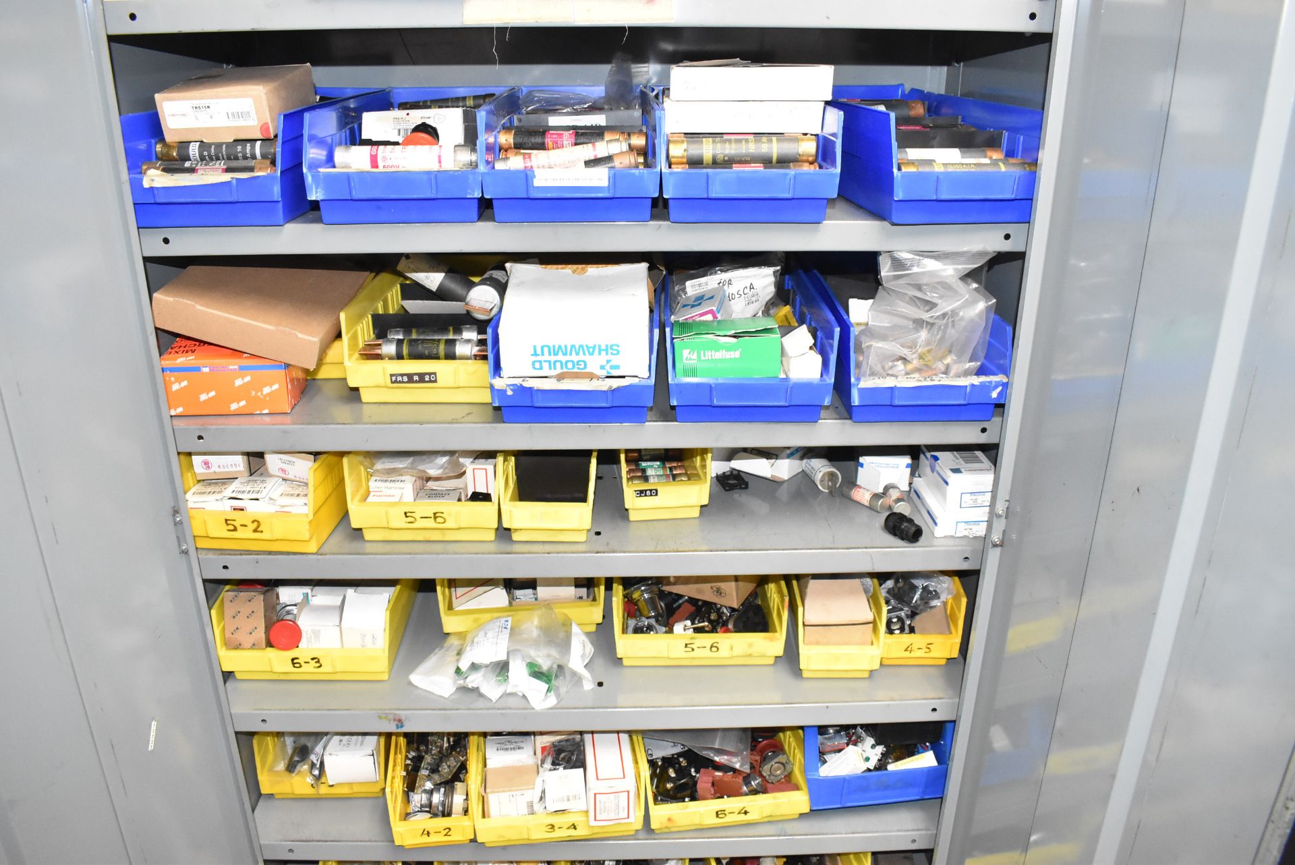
Looking at this photo, what's the depth of the brown cardboard box at (259, 309)?
123cm, roughly.

Please tell me the depth of the blue plastic bin at (223, 195) as seen from the camera.
I'd say 112cm.

From where this photo was taken, how far away is pixel (531, 239)?
Maybe 115cm.

I'd like the distance from the camera to the white gould shawmut box at (575, 321).
119cm.

How far is pixel (440, 52) from where the picture was taken?
Roughly 145cm.

Now find how far the white gould shawmut box at (575, 321) is from the orange and white box at (226, 381).
About 38cm.

Please tell me the depth of the yellow plastic bin at (318, 655) as seen from the camera.
About 136cm from the camera.

